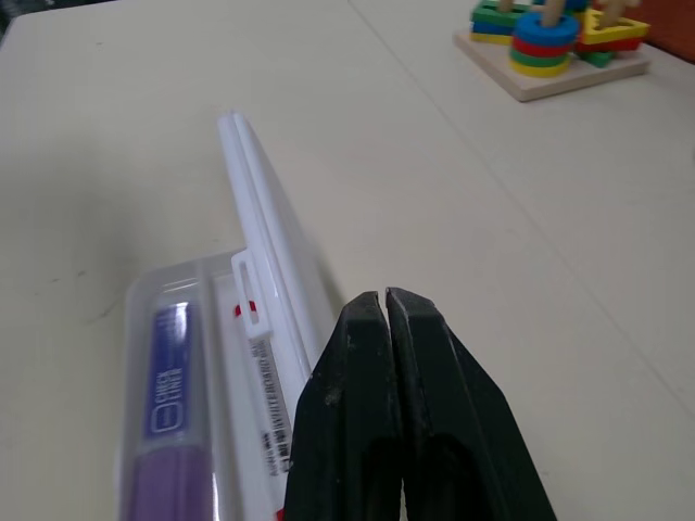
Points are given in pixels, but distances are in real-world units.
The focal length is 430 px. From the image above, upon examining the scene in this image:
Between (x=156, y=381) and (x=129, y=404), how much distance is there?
23mm

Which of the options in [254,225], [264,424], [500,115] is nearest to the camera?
[254,225]

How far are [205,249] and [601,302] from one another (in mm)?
224

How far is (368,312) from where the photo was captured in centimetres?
8.1

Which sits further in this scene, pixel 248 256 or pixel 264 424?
pixel 264 424

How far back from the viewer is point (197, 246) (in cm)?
25.9

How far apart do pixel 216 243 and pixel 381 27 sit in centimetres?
33.4

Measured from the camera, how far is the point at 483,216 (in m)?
0.267

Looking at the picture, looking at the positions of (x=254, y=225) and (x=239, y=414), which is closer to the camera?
(x=254, y=225)

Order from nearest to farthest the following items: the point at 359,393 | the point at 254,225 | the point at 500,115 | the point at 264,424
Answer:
the point at 359,393, the point at 254,225, the point at 264,424, the point at 500,115

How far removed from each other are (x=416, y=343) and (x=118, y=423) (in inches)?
7.09

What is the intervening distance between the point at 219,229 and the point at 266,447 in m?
0.138

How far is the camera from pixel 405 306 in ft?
0.270

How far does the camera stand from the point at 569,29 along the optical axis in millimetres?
332

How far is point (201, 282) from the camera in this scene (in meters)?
0.239

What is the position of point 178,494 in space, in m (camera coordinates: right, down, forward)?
(-0.062, 0.088, 0.161)

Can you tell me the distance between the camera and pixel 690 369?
0.203 metres

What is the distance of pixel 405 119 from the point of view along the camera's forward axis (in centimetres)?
34.3

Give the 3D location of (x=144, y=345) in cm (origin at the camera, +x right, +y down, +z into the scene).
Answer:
(-10.1, 4.3, 21.9)

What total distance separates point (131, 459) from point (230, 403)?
0.046 metres

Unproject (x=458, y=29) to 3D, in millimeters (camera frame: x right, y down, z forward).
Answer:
(123, -246, 446)

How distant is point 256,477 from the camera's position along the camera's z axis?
17.8cm

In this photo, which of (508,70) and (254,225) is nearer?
(254,225)
